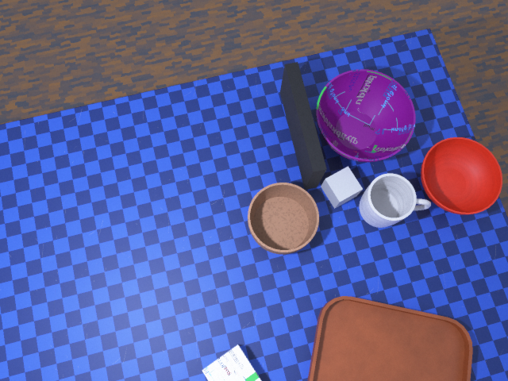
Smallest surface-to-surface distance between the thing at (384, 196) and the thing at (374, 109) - 2.8 cm
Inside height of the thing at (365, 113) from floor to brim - 7.9 cm
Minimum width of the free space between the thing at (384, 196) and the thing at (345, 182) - 0.6 cm
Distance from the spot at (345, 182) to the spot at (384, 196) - 9.8 cm
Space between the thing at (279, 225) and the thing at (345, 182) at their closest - 4.3 cm
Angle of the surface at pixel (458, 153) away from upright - 41°
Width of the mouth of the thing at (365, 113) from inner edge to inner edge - 17.9 cm
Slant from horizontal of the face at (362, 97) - 51°
